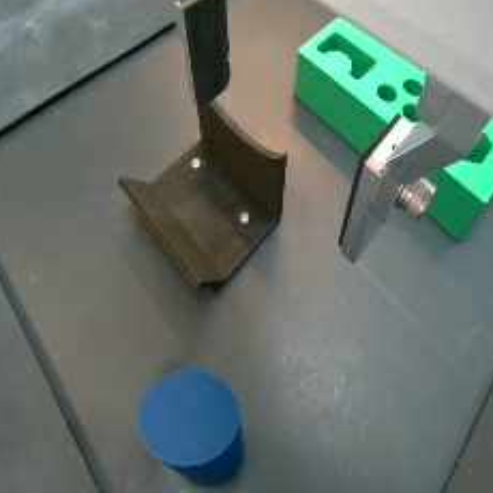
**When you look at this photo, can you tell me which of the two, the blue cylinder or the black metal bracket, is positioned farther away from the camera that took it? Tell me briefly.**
My answer is the black metal bracket.

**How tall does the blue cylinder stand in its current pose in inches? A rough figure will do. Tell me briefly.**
I'd say 4 inches.

